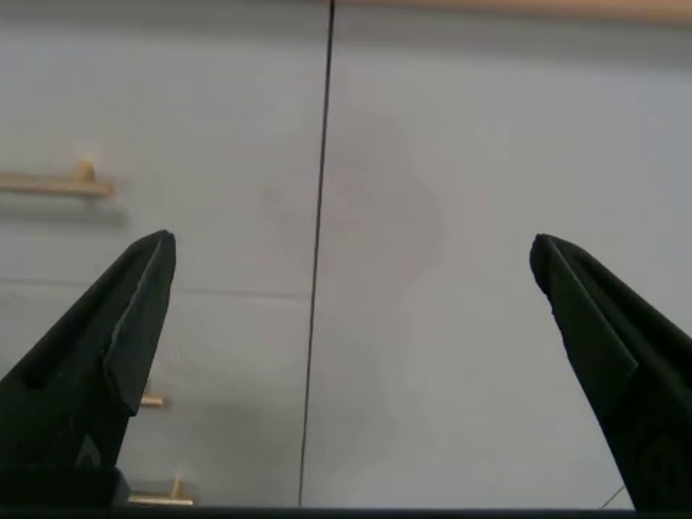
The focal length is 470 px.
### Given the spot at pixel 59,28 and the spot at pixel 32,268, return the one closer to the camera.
the spot at pixel 59,28

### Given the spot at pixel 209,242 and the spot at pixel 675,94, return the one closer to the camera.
the spot at pixel 675,94

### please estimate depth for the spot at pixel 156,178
25.6 cm

